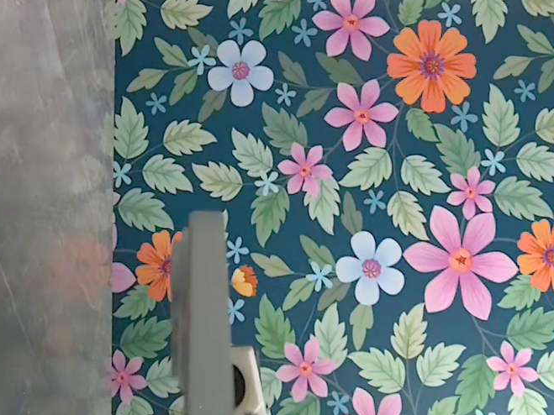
I'd like the distance from the camera to the spot at pixel (454, 307). Use inches.
The camera is separated from the spot at pixel (454, 307) by 31.0 in.

is the spot at pixel (410, 313) closer than 61 in to the camera
Yes or no?
Yes

Depth-wise, the spot at pixel (33, 321) or the spot at pixel (415, 36): which comes first?
Weighing the spot at pixel (33, 321) against the spot at pixel (415, 36) for camera distance, the nearer is the spot at pixel (33, 321).

